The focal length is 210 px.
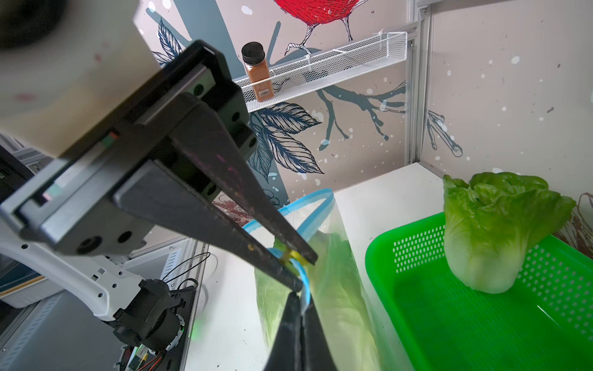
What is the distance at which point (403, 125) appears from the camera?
27.00 inches

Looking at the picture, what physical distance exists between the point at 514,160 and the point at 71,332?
3.656 feet

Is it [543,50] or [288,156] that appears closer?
[543,50]

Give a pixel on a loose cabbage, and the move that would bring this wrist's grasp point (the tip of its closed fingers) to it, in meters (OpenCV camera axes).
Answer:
(494, 231), offset (0.276, 0.012, 0.197)

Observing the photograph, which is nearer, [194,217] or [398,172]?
[194,217]

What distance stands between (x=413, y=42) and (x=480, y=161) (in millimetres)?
335

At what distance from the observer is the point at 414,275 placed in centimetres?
40.2

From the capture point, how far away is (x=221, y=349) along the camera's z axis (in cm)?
40.2

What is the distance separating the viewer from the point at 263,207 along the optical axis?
0.299ft

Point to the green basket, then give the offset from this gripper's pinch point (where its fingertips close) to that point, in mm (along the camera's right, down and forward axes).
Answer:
(414, 254), offset (222, 75, 301)

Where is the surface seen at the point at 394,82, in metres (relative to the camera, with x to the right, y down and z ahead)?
(0.286, -0.278, 0.614)

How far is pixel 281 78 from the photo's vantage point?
20.01 inches

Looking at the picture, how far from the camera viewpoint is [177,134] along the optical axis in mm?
83

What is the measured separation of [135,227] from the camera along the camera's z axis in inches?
4.02

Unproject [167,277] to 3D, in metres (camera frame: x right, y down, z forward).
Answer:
(-0.364, 0.245, 0.579)

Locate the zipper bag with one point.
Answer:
(325, 218)

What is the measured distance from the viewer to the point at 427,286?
386 mm

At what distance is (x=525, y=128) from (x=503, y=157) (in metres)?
0.073

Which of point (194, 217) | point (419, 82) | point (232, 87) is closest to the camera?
point (194, 217)

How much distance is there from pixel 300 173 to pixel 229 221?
0.613 metres
